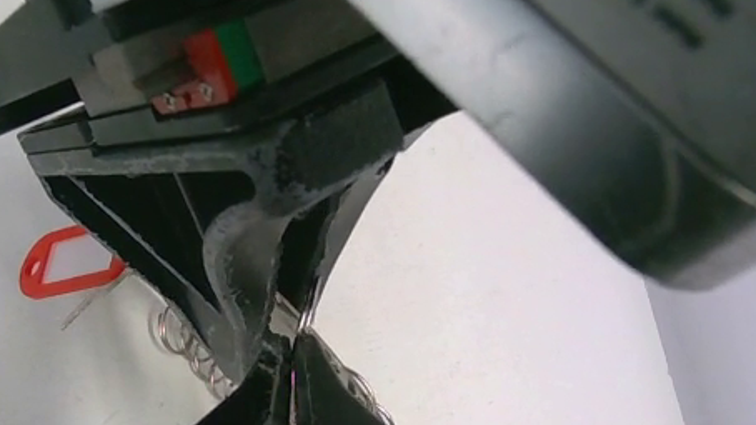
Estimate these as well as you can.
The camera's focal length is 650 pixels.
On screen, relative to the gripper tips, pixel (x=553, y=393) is lower.
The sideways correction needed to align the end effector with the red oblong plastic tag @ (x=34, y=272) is 10.1 cm to the left.
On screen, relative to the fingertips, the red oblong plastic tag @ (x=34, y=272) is higher.
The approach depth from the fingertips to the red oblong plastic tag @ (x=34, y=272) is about 7.6 cm.
